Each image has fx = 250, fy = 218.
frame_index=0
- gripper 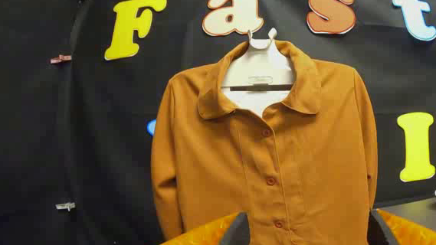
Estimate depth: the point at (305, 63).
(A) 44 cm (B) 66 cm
(A) 44 cm
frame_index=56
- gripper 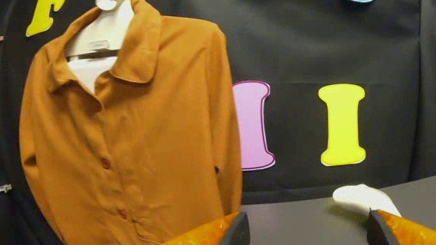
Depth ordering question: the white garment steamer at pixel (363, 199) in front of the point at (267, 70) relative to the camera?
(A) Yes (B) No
(A) Yes
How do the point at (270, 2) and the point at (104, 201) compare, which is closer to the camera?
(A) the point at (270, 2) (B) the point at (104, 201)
(B) the point at (104, 201)
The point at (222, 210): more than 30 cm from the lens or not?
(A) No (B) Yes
(B) Yes
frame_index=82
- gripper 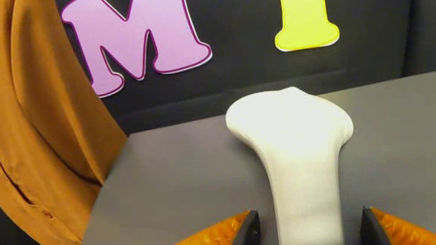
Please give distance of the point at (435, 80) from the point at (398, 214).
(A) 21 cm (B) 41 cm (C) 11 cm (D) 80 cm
(A) 21 cm
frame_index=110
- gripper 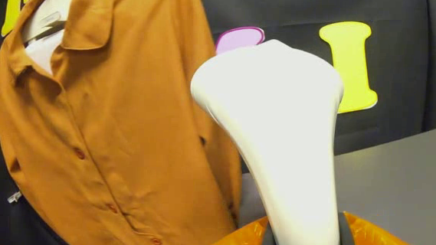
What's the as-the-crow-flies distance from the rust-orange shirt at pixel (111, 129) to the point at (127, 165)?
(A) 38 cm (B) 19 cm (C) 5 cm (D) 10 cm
(C) 5 cm
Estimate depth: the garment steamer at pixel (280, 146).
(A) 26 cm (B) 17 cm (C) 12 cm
(C) 12 cm
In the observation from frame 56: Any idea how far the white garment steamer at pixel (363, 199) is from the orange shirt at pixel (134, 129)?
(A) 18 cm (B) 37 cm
(B) 37 cm
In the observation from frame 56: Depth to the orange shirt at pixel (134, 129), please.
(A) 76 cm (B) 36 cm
(B) 36 cm
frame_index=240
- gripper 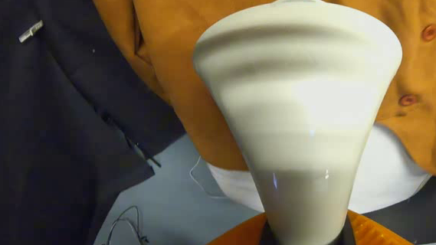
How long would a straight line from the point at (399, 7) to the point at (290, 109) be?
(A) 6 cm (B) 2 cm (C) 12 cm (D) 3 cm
(C) 12 cm
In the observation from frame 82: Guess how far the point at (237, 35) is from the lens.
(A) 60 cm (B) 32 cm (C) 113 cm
(A) 60 cm
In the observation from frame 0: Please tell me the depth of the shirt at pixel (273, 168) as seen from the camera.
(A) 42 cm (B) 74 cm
(A) 42 cm
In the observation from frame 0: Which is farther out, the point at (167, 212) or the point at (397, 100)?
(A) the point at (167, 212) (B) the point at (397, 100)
(B) the point at (397, 100)
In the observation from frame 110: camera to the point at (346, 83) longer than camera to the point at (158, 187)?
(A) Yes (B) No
(A) Yes
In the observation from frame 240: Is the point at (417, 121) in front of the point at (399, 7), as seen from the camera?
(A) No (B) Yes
(A) No
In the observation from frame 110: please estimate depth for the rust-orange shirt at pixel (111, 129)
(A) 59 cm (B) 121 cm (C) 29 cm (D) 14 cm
(C) 29 cm
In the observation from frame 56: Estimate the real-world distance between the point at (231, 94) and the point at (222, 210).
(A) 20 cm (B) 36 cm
(A) 20 cm
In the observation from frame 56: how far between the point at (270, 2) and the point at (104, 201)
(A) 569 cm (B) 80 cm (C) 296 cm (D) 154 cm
(B) 80 cm
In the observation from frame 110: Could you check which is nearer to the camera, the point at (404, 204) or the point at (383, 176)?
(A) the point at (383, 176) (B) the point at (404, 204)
(B) the point at (404, 204)
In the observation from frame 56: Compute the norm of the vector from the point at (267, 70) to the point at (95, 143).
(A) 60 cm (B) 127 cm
(A) 60 cm
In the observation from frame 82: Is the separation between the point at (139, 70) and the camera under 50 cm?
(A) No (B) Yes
(A) No
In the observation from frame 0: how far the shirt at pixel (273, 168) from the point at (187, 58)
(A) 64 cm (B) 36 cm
(A) 64 cm
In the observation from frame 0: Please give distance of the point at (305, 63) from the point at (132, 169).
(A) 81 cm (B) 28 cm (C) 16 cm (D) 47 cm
(A) 81 cm
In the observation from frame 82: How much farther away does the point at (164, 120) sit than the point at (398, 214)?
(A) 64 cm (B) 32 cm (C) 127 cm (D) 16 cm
(A) 64 cm
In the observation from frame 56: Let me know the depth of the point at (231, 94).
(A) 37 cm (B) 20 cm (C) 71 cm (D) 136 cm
(A) 37 cm
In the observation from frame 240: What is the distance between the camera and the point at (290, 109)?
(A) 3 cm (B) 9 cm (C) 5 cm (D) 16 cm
(B) 9 cm
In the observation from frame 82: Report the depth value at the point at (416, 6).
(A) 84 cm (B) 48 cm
(B) 48 cm
